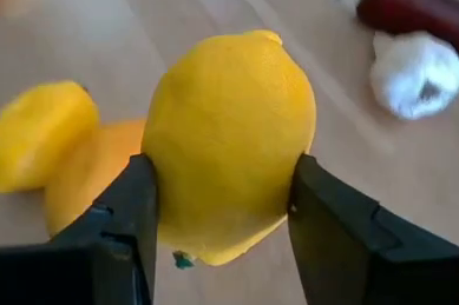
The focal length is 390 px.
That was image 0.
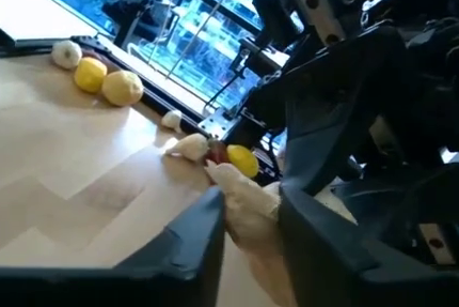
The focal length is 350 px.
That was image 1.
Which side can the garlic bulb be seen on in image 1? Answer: left
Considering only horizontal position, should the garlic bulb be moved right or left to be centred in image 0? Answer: left
